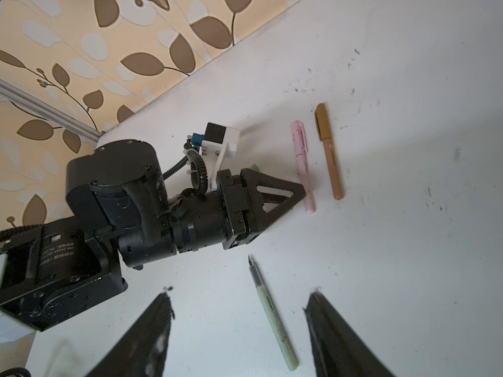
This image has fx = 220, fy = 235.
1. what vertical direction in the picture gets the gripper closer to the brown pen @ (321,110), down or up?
up
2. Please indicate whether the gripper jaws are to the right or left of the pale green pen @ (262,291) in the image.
left
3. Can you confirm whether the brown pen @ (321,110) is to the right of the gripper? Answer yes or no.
yes
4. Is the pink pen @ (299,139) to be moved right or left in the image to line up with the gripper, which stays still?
left
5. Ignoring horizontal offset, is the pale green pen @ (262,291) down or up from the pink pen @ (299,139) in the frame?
down
